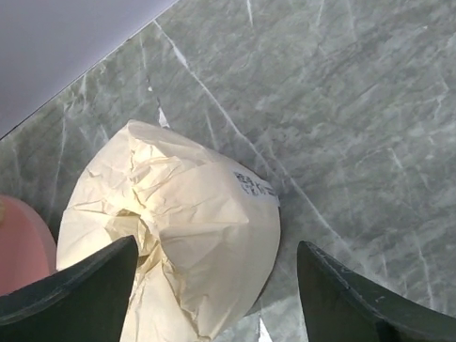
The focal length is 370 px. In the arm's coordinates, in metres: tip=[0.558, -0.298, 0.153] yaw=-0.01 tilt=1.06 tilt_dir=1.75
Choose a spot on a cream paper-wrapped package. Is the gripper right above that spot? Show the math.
Cream paper-wrapped package: at (200, 215)
Spot straight below the gripper: (229, 249)
Offset right in the picture ≈ -0.012 m
Offset up in the picture ≈ 0.015 m
Picture right, in the arm's axes = (cos(yaw), sin(yaw)) = (cos(-0.01), sin(-0.01)) = (1.000, -0.010)
Picture up, in the arm's axes = (-sin(yaw), cos(yaw)) = (0.010, 1.000)
Move = offset right × picture right + offset up × picture up = -0.012 × (1.000, -0.010) + 0.015 × (0.010, 1.000) = (-0.012, 0.015) m
Target = tip + move = (0.558, -0.298) + (-0.012, 0.015) = (0.546, -0.283) m
Distance to move = √((-0.012)² + 0.015²) = 0.019 m
Lined up (within 0.02 m)? 0.019 < 0.02, so yes
